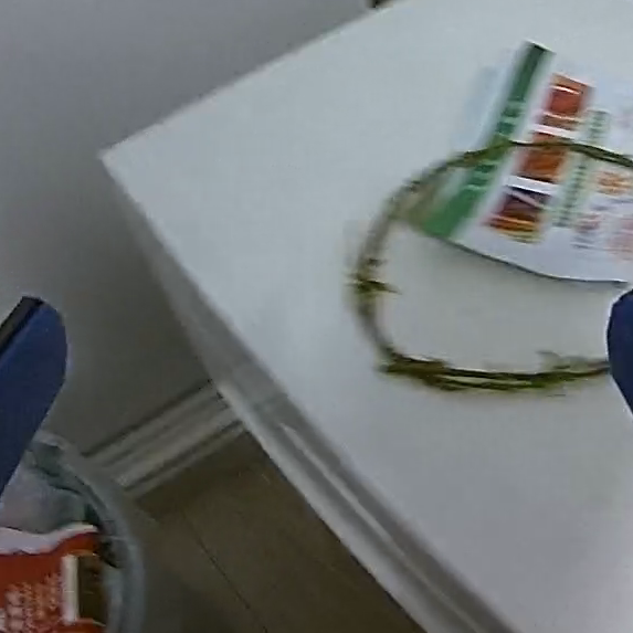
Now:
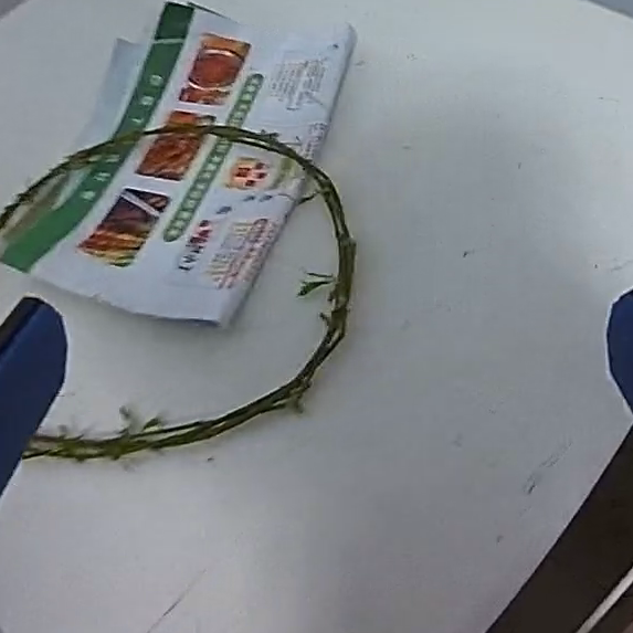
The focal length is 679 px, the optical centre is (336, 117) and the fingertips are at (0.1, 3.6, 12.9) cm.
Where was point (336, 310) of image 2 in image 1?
out of view
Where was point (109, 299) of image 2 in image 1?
[525, 265]
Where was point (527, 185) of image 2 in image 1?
out of view
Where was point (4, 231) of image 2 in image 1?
[401, 210]
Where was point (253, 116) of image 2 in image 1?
[606, 141]
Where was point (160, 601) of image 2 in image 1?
[587, 497]
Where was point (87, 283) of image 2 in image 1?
[503, 252]
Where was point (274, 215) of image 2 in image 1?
out of view
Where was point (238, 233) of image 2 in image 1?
[619, 224]
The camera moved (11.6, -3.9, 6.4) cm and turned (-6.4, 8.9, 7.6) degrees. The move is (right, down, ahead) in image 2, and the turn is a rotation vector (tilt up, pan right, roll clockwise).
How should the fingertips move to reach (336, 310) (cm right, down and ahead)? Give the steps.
Same point in image 1: out of view, so can't triangulate
Estimated depth ≈ 20.5 cm
Right of the camera ≈ 0.0 cm
Down from the camera ≈ 6.0 cm
From the fingertips = (right, down, depth) − fingertips = (0.0, 6.0, 20.5) − (0.1, 3.6, 12.9) = (-0.1, 2.4, 7.6) cm
Would the fingertips close on that exact spot? no
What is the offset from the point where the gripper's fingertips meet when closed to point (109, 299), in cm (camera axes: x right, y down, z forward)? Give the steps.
Same point in image 1: (525, 265)
Lens distortion: too large to triangulate
Estimated depth ≈ 21.3 cm
Right of the camera ≈ -7.6 cm
Down from the camera ≈ 6.1 cm
From the fingertips = (right, down, depth) − fingertips = (-7.6, 6.1, 21.3) − (0.1, 3.6, 12.9) = (-7.7, 2.5, 8.4) cm
Would the fingertips close on that exact spot? no
